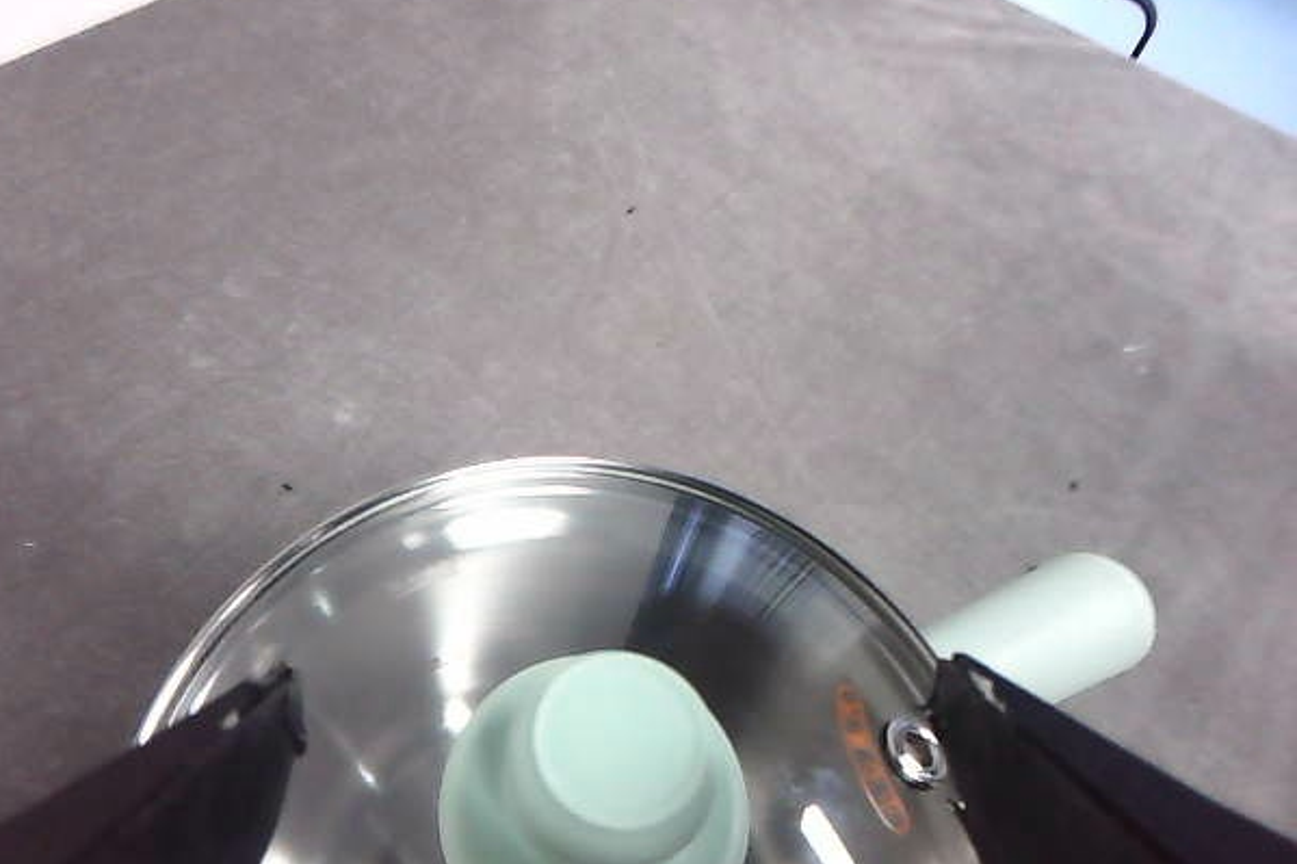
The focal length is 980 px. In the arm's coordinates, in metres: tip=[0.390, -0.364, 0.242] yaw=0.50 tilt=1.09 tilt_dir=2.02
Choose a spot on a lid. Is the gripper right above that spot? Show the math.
Lid: at (481, 572)
Where the gripper would land: (616, 760)
Gap right in the image ~ -0.024 m
Gap up in the image ~ 0.052 m
Image right, in the arm's axes = (cos(yaw), sin(yaw)) = (cos(0.50), sin(0.50)) = (0.878, 0.479)
Image up, in the arm's axes = (-sin(yaw), cos(yaw)) = (-0.479, 0.878)
Move = gap right * image right + gap up * image up = -0.024 * (0.878, 0.479) + 0.052 * (-0.479, 0.878) = (-0.046, 0.034) m
New position = tip + move = (0.390, -0.364) + (-0.046, 0.034) = (0.344, -0.330) m
Length of the move = sqrt((-0.046)**2 + 0.034**2) = 0.057 m
Lined up (within 0.02 m)? 0.057 >= 0.02, so no
